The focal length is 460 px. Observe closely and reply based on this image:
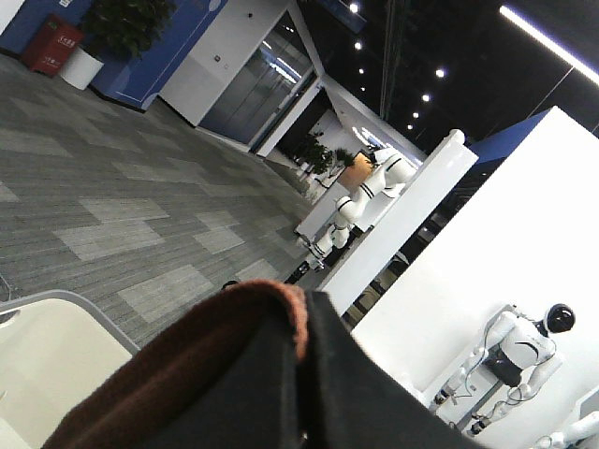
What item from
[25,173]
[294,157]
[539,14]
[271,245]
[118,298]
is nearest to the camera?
[118,298]

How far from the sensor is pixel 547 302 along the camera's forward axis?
2741 mm

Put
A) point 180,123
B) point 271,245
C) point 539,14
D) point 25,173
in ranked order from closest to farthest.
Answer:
1. point 25,173
2. point 539,14
3. point 271,245
4. point 180,123

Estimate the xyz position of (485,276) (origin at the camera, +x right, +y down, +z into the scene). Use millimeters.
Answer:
(1184, 457, 2935)

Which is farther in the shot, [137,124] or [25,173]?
[137,124]

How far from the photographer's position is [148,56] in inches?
214.28

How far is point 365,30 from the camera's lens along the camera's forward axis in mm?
6899

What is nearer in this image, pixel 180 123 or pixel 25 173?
pixel 25 173

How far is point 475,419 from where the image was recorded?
2.50 metres

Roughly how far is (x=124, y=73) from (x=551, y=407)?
503.6cm

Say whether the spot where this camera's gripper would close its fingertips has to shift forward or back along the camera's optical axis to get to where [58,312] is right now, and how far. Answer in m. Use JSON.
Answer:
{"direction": "forward", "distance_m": 0.472}

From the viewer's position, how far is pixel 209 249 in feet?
12.05

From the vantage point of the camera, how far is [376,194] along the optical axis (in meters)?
1.77

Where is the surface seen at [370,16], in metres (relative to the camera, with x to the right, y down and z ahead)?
(1.015, -2.634, 6.518)

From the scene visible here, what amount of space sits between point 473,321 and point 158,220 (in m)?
2.29

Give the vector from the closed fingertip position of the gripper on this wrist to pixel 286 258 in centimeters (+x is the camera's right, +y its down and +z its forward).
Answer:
(-11.5, 54.3, 472.4)

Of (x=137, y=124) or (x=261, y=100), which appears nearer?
(x=137, y=124)

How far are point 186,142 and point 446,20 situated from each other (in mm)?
3484

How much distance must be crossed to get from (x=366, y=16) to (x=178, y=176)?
3.75 metres

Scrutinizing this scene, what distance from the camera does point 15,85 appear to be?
3.84m

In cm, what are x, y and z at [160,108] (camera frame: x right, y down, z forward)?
(-202.6, -140.5, 684.6)

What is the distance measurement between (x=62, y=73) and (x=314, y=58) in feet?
13.36

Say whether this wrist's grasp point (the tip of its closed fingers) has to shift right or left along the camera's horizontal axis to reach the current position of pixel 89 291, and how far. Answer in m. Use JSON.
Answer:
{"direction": "left", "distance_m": 1.005}

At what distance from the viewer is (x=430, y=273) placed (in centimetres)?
308.6

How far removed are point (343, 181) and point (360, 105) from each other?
4.232ft

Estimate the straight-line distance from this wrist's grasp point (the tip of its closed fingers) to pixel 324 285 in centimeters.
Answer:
181.1

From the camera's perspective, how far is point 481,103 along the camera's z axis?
5.85 meters
